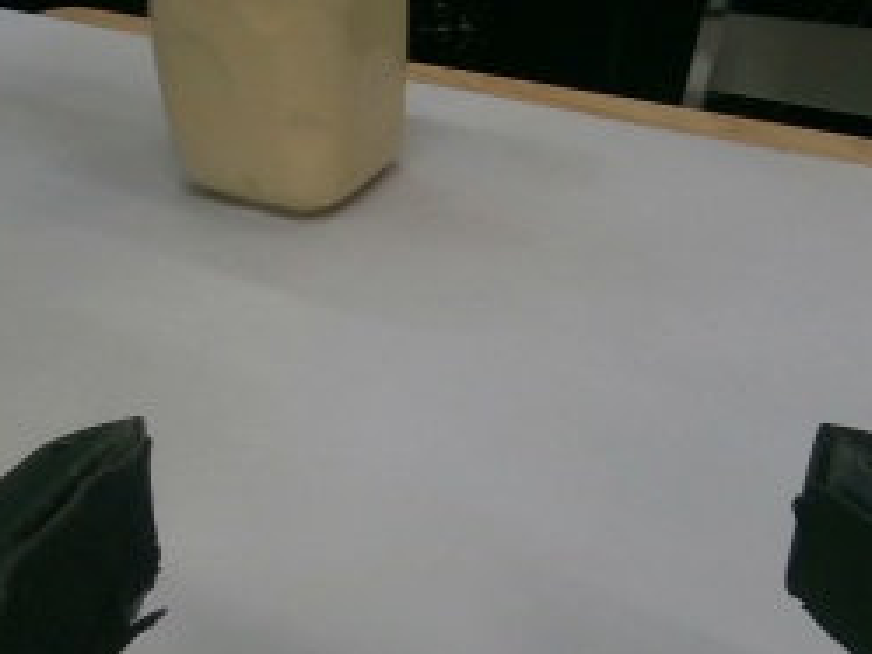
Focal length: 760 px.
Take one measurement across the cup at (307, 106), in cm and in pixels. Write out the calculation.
True span ≈ 9.8 cm
Edges: (166, 106), (404, 106)
Apparent span = 404 - 166 = 238 px
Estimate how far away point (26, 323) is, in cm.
25.7
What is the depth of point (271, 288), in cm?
27.3
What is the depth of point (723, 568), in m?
0.180
